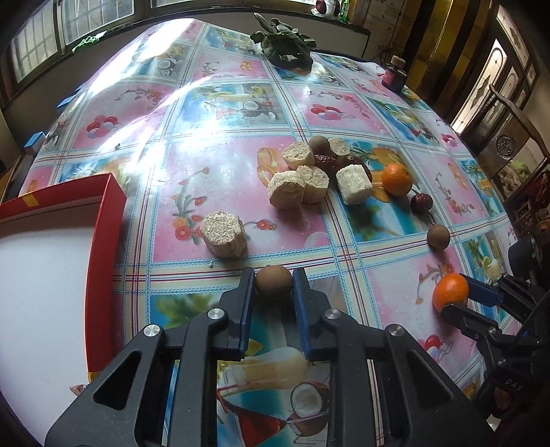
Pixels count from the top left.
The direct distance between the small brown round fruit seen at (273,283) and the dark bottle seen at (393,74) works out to 0.533 metres.
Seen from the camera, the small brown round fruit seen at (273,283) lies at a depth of 0.111 metres.
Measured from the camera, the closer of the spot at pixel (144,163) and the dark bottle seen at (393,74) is the spot at pixel (144,163).
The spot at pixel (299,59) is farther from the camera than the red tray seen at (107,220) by 0.229 metres.
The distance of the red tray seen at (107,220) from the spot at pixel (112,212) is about 0.010 metres.
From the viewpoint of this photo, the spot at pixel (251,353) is 0.107 metres away.
